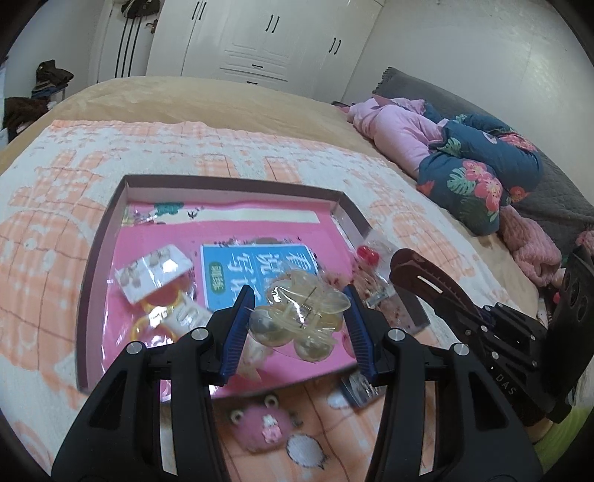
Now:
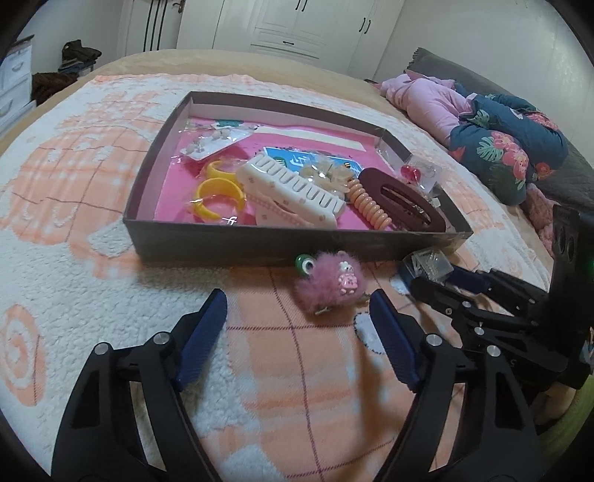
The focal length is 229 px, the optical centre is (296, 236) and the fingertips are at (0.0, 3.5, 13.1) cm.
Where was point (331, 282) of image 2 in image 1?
[256, 435]
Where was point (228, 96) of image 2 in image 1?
[164, 177]
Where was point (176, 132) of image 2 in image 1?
[111, 238]
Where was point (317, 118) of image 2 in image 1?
[266, 191]
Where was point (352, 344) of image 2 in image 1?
[284, 464]
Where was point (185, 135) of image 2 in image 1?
[123, 232]
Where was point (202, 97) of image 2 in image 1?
[138, 180]
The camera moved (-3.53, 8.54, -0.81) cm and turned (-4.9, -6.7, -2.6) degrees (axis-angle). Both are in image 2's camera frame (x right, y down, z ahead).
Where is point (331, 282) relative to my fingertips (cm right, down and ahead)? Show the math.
Match in image 1: (256, 435)
Lens distortion: too large to triangulate
Depth: about 11.6 cm
Right of the camera = (x - centre x) * depth / focal length = (331 - 296) * 11.6 / 229 = 1.8 cm
Down from the camera = (y - centre y) * depth / focal length = (282 - 236) * 11.6 / 229 = 2.3 cm
Offset = (right, down, depth) - fingertips = (1.8, 2.3, 11.6) - (0.0, 3.5, 13.1) = (1.8, -1.2, -1.5) cm
Would the fingertips close on that exact spot? maybe
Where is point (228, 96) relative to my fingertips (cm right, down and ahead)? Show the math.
Match in image 1: (164, 177)
Lens distortion: too large to triangulate
Depth: about 24.5 cm
Right of the camera: about -8.7 cm
Down from the camera: about -18.0 cm
Offset = (right, down, depth) - fingertips = (-8.7, -18.0, 24.5) - (0.0, 3.5, 13.1) = (-8.7, -21.5, 11.4) cm
Would the fingertips close on that exact spot? no
